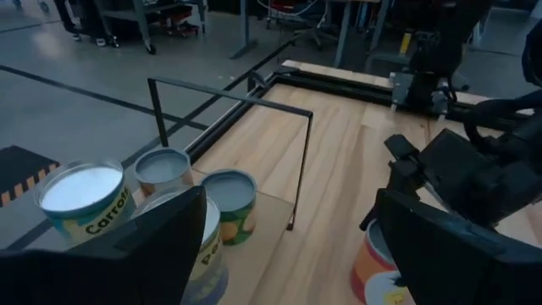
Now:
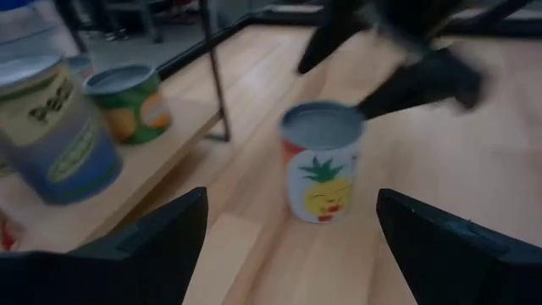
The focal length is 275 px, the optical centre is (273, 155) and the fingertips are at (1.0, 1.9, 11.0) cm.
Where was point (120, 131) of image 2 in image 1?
[224, 236]
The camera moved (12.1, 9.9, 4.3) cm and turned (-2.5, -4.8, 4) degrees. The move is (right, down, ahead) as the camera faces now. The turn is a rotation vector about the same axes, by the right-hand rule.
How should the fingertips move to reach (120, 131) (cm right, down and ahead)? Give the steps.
In image 1: (224, 236)
Lens distortion: small
Corrected for the turn = (224, 236) rotated by (2.5, 4.8, -4) degrees = (253, 225)
Shift in x = 253 − 120 = 133 px
Pixels from centre = 253 − 273 = -20 px
Depth = (focal length × move right − pixels from centre × move ahead) / shift = (275 × 12.1 − (-20) × 4.3) / 133 = (3327.5 − (-86)) / 133 = 3413.5 / 133 = 25.7 cm
Right of the camera = (x − centre x) × depth / focal length = (120 − 273) × 25.7 / 275 = -14.3 cm
Down from the camera = (y − centre y) × depth / focal length = (131 − 155) × 25.7 / 275 = -2.2 cm
From the fingertips = (right, down, depth) − fingertips = (-14.3, -2.2, 25.7) − (1.0, 1.9, 11.0) = (-15.3, -4.1, 14.7) cm
Between the fingers? no
